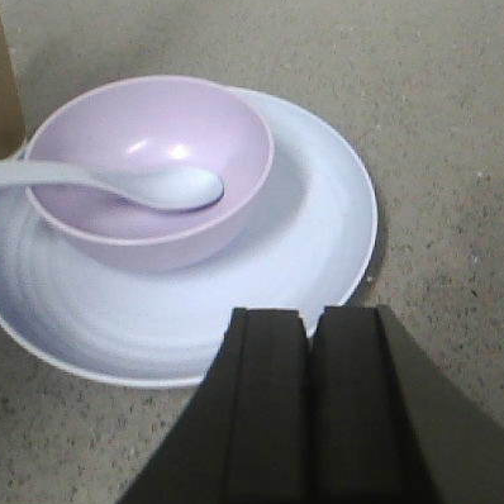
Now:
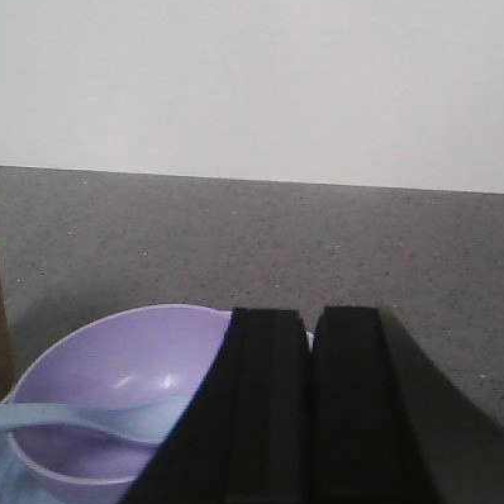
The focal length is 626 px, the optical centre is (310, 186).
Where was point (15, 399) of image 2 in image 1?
[31, 156]
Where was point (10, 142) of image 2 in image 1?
out of view
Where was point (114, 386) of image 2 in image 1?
[127, 151]
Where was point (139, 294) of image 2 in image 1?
[146, 58]
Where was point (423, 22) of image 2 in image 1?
out of view
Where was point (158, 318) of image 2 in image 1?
[169, 89]
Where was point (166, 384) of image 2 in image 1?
[178, 154]
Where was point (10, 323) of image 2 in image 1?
[17, 74]
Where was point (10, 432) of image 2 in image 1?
[28, 187]
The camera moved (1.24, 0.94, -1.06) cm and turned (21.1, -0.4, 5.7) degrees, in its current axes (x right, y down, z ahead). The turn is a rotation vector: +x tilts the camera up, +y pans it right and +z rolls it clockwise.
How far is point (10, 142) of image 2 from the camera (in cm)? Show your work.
In image 1: out of view, so can't triangulate
Depth ≈ 79.6 cm
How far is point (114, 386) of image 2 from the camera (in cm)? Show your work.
In image 1: (127, 151)
Lens distortion: small
Without the rotation = (127, 151) rotated by (-21.1, 0.4, -5.7) degrees = (131, 407)
Disparity in y = 407 - 386 = 21 px
Pixels from centre = 407 - 186 = 221 px
Depth = (focal length * move down - pixels from centre * move ahead) / disparity = (626 * 0.94 - 221 * (-1.06)) / 21 = (588.44 - (-234.26)) / 21 = 822.7 / 21 = 39.2 cm
